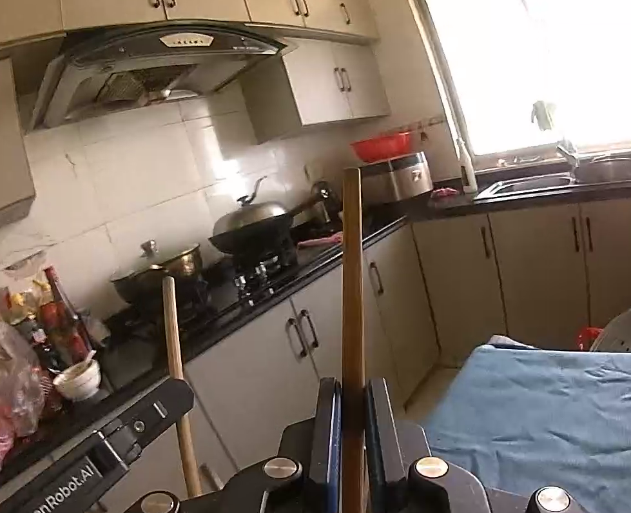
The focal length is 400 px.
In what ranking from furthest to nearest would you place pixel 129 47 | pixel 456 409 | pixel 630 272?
pixel 630 272 → pixel 129 47 → pixel 456 409

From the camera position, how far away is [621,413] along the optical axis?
1.122 feet

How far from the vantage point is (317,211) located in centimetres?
194.7

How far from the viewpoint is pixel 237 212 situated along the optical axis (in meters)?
1.357

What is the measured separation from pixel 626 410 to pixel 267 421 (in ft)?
3.014

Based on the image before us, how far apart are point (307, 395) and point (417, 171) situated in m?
1.038

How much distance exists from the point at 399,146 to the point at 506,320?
3.245ft

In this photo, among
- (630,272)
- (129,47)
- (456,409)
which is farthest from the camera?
(630,272)

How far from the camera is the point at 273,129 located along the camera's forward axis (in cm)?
171.6

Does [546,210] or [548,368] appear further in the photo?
[546,210]

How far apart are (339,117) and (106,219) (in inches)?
44.19

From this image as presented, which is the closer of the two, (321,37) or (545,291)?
(545,291)

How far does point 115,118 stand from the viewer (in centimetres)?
130.2

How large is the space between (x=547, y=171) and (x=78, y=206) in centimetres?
198.7

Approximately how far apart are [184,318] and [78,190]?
62.4cm

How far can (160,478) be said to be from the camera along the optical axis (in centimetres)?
78.3

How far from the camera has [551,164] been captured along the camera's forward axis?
5.305 feet

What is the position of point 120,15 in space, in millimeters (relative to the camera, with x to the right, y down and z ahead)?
(-603, -741, 938)

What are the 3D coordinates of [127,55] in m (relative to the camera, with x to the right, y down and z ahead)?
(-0.517, -0.550, 0.891)

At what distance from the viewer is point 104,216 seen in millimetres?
1267

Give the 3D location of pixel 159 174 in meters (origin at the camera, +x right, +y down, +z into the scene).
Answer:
(-0.607, -0.323, 1.437)

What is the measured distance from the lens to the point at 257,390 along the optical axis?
103.3 centimetres

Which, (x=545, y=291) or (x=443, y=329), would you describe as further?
(x=443, y=329)
